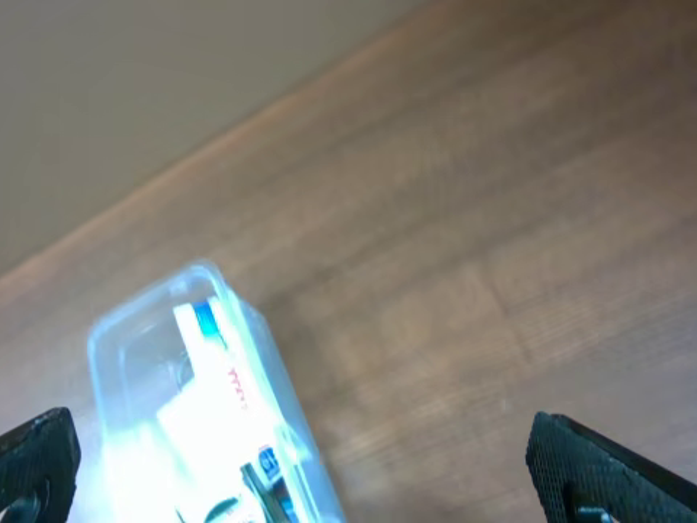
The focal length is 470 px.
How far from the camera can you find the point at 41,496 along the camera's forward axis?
78 millimetres

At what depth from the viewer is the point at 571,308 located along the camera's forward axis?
1.218 feet

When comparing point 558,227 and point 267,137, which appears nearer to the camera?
point 558,227

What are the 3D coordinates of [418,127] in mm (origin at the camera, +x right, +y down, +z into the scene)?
(68, -132, 467)

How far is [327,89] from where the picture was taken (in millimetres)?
517

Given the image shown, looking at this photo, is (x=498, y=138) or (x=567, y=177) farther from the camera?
(x=498, y=138)

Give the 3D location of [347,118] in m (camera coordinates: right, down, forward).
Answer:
(-0.002, -0.150, 0.495)

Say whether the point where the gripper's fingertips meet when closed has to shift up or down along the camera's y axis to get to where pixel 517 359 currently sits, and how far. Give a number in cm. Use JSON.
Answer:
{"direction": "down", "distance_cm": 4.0}

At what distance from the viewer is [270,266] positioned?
457 mm

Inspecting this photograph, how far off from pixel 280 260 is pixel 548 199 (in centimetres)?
24.4

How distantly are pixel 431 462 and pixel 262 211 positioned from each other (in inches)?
11.12

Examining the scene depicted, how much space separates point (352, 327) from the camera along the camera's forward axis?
1.355 ft

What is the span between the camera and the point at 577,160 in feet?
1.353

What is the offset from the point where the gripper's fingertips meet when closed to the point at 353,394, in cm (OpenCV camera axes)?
(1.1, 7.6, 29.8)

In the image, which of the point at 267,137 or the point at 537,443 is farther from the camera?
the point at 267,137

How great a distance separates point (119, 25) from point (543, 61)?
0.389 metres

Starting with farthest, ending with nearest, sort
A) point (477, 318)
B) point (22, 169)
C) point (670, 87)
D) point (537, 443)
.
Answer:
point (22, 169), point (670, 87), point (477, 318), point (537, 443)

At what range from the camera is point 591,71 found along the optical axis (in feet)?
1.439

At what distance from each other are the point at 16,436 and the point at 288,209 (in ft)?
1.345

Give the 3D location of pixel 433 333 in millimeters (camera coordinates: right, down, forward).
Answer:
(69, 59, 392)

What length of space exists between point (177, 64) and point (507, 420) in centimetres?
43.4

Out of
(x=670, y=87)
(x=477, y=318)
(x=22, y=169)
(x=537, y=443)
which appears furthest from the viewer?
(x=22, y=169)

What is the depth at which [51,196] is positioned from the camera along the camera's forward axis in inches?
20.14

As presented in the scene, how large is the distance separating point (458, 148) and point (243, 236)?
227 millimetres

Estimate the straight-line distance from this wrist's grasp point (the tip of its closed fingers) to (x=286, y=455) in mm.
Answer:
242

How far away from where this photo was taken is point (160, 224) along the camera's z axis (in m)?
0.515

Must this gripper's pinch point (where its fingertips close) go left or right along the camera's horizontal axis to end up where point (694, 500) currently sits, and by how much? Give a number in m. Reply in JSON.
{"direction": "right", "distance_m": 0.051}
